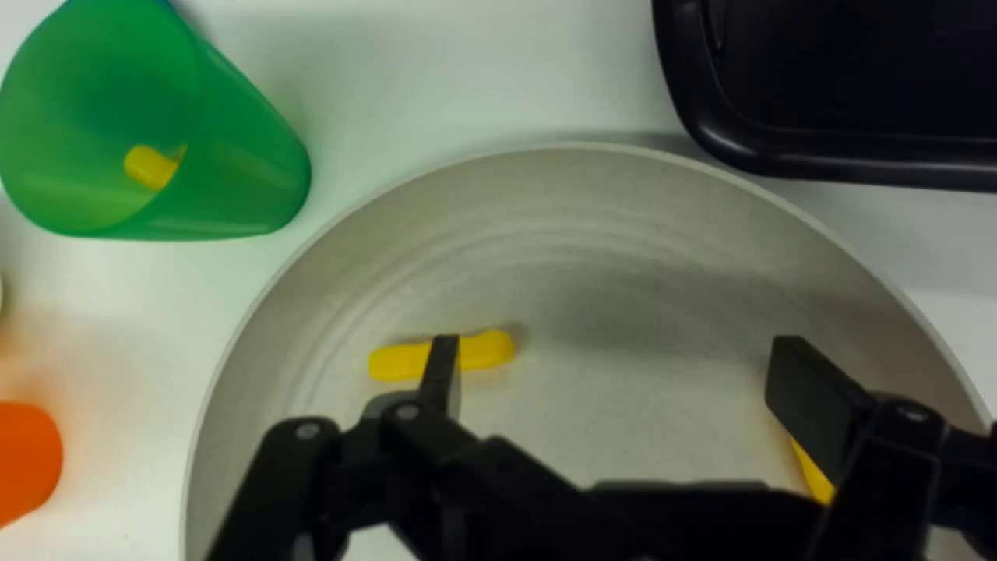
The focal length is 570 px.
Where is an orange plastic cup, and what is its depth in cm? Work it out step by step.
Location: (29, 433)
Edge pixels: (31, 405), (31, 510)
Apparent span = 510 - 405 = 105 px
Physical span ≈ 4.6 cm
Distance from the camera = focal length × physical span / apparent span = 570 × 4.6 / 105 = 25.0 cm
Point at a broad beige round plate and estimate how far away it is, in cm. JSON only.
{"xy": [611, 250], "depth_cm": 20.3}
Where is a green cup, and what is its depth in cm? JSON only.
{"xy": [153, 153], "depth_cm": 21.8}
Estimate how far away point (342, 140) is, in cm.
24.3
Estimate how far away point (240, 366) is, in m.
0.205
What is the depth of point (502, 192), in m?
0.203
